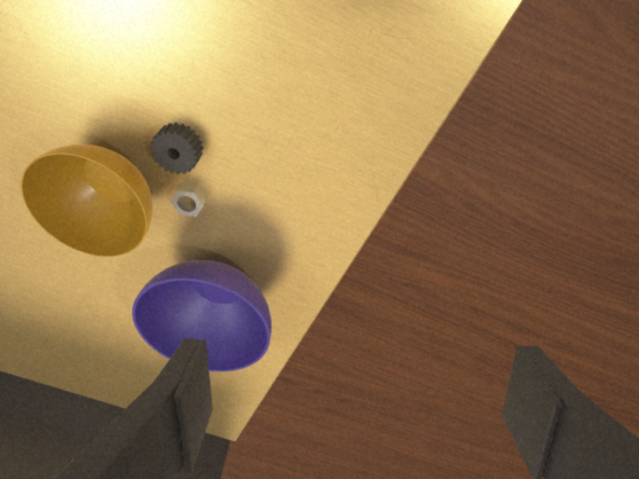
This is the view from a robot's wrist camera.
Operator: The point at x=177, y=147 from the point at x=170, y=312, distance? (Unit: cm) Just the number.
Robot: 19
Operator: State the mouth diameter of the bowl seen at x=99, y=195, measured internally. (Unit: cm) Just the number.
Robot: 10
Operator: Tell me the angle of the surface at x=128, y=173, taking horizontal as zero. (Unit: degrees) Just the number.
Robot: 80
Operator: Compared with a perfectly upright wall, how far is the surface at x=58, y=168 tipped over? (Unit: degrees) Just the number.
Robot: 33
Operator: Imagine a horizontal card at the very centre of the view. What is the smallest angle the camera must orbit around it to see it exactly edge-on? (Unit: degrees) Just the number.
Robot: 52
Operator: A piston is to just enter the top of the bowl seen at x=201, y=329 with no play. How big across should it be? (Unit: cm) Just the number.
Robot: 13
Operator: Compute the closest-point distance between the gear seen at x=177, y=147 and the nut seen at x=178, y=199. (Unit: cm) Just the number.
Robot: 2
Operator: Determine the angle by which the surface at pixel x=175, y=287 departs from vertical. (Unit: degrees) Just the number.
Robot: 46
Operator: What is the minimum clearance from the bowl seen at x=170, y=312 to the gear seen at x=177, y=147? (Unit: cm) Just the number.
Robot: 8
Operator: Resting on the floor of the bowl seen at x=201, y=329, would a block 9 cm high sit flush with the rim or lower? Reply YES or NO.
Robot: NO.
